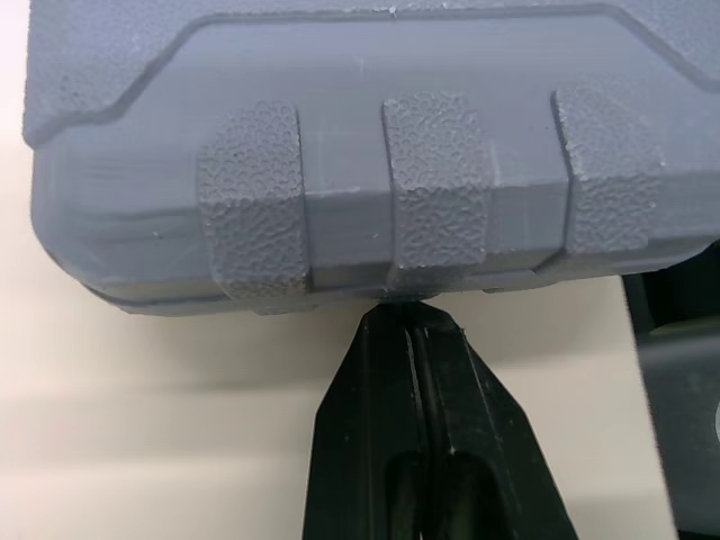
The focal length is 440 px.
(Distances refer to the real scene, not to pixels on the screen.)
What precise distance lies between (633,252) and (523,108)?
0.027 m

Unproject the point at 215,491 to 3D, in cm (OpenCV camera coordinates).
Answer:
(-3.0, 4.5, 8.8)

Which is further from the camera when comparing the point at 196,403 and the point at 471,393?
the point at 196,403

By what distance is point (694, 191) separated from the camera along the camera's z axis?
0.060 metres

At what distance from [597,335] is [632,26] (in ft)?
0.216

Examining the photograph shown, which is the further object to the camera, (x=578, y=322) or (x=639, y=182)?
(x=578, y=322)

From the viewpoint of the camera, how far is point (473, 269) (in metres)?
0.064

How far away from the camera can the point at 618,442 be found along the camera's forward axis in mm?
98

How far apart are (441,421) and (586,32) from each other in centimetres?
6.0

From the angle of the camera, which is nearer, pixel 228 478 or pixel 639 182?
pixel 639 182

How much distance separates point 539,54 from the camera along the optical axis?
6.2cm

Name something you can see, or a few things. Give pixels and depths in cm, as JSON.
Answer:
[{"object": "case", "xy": [394, 191], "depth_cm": 5.5}]

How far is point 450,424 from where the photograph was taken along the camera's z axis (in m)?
0.059

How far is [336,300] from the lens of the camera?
0.070 meters

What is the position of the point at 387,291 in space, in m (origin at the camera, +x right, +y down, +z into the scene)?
(0.004, 0.003, 0.069)

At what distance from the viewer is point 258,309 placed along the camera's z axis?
2.73 inches

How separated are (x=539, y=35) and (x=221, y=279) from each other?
2.23 inches

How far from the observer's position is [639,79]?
6.2cm
